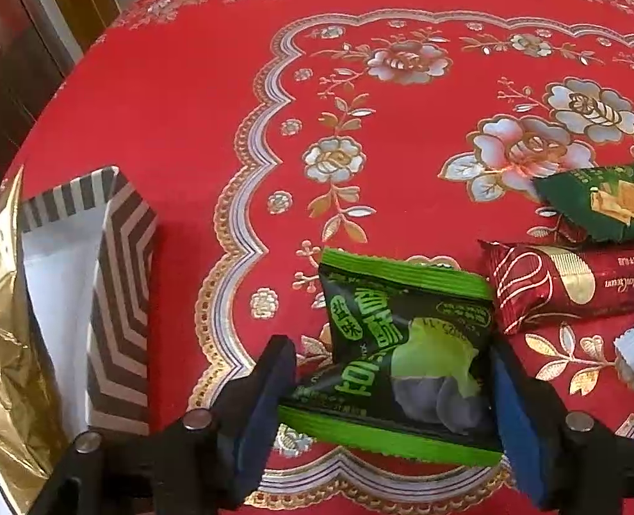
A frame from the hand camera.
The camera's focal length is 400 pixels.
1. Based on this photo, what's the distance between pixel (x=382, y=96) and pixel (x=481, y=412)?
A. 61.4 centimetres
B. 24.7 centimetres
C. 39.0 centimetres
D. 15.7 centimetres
D
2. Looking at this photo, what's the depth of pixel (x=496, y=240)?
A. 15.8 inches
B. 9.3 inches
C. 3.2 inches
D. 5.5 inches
D
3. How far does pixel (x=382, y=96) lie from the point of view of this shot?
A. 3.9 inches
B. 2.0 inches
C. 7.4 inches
C
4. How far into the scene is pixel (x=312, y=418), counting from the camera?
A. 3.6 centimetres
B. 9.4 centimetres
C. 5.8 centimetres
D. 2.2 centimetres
B
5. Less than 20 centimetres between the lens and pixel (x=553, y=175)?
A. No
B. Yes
B
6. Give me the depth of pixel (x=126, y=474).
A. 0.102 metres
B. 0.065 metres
B
